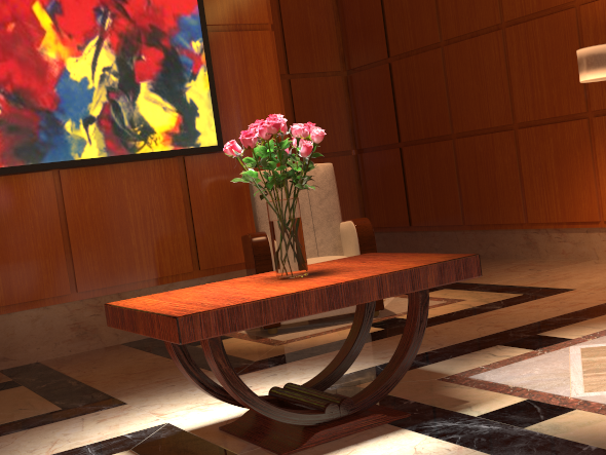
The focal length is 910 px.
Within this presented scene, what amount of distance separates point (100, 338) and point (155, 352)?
0.61 metres

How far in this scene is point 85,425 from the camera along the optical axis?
3814 millimetres

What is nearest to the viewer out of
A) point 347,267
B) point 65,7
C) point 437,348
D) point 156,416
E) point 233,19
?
point 347,267

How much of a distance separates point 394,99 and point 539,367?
523 cm

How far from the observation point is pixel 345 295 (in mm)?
2994

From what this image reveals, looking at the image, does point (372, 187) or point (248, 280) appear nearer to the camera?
point (248, 280)

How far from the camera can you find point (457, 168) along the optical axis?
25.8 feet

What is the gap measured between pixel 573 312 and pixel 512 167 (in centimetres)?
270

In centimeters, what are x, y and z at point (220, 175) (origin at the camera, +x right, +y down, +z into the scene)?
(-55, -35, 613)

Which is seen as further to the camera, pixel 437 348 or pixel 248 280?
pixel 437 348

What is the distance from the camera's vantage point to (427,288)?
315cm

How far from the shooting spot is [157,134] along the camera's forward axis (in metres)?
5.86

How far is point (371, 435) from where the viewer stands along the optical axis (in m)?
3.06

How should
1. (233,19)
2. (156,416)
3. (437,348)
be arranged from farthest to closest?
(233,19), (437,348), (156,416)

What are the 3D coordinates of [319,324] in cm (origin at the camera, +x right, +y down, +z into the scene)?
(10, 58, 550)

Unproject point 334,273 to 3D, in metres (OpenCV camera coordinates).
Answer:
(0.11, 0.17, 3.28)

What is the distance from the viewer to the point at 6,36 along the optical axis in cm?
544

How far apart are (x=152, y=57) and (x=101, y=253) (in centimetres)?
128

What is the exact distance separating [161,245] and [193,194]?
1.30ft

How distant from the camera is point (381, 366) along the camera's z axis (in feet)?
13.5

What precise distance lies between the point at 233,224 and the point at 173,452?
120 inches

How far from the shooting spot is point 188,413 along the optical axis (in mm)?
3762

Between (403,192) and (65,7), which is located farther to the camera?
(403,192)
